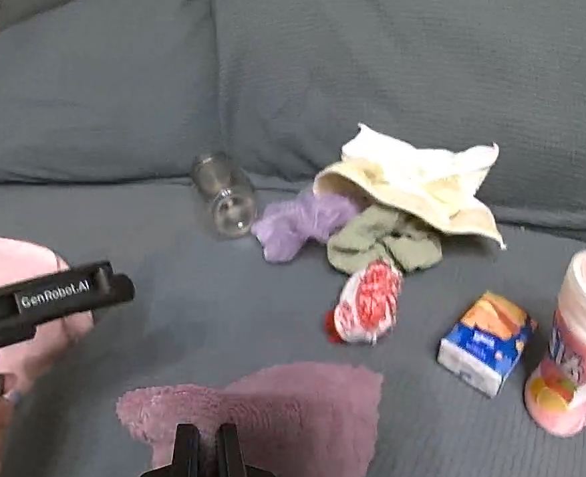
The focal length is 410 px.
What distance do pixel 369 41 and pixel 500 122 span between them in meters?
0.155

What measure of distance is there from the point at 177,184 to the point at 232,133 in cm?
10.8

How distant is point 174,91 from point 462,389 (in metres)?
0.482

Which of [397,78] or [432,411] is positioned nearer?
[432,411]

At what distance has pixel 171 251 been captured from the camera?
43.2 centimetres

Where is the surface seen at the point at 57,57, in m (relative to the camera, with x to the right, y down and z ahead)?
(-0.364, -0.327, 0.566)

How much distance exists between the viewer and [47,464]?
223mm

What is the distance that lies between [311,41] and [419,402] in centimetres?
37.8

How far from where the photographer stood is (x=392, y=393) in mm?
258

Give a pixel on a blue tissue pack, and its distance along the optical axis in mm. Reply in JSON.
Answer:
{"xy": [486, 340], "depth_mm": 252}

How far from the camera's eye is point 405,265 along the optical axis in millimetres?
344

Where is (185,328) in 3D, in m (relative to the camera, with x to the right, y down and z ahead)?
(-0.090, 0.074, 0.331)

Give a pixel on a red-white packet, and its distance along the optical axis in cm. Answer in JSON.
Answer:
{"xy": [369, 300], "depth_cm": 28.1}

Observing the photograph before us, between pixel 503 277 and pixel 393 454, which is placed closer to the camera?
pixel 393 454

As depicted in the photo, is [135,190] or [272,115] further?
[135,190]

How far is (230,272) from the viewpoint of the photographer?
0.389 m

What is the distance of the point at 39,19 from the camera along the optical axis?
0.607 m

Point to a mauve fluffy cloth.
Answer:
(295, 427)

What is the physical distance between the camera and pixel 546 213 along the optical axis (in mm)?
389

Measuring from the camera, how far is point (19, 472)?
216mm
